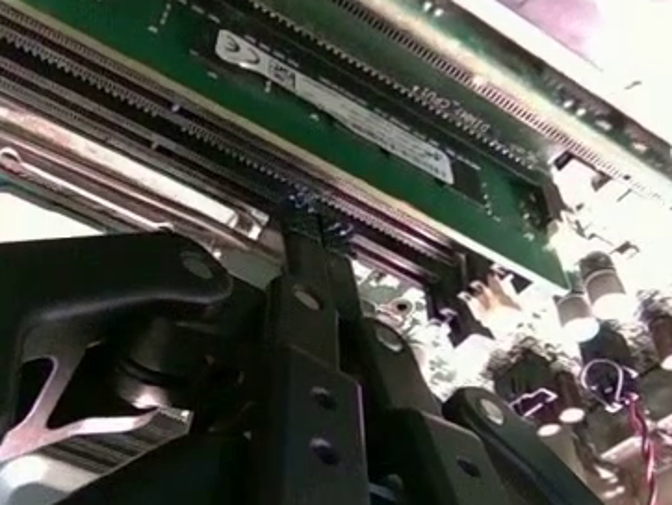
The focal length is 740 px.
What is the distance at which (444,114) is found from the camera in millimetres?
148

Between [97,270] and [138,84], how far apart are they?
0.053m

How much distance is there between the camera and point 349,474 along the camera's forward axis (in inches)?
3.14

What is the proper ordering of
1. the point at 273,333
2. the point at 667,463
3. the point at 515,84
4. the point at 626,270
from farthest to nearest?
1. the point at 667,463
2. the point at 626,270
3. the point at 273,333
4. the point at 515,84

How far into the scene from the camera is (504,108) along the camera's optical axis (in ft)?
0.477

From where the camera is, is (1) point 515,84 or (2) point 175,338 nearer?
(1) point 515,84

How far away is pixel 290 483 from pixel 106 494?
0.060 ft

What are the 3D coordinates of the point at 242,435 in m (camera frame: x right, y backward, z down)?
(-0.011, -0.087, 0.022)

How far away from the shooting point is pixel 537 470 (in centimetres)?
10.8

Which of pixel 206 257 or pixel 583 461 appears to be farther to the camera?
pixel 583 461

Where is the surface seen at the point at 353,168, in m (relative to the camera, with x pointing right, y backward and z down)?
(0.003, -0.118, -0.013)

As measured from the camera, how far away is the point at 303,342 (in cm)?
10.8

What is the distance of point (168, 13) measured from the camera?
11.6 cm

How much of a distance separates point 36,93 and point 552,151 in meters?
0.102

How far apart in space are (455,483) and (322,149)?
5.5 centimetres

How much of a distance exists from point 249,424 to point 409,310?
98mm

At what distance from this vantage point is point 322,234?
15.1 centimetres

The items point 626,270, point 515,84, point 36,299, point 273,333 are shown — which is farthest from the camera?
point 626,270

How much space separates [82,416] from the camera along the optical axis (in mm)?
99

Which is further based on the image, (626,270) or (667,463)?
(667,463)

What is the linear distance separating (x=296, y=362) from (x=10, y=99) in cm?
8.8

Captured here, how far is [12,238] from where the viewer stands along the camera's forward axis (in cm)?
15.9

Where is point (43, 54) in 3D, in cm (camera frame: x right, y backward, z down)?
(-5.4, -13.3, -3.7)
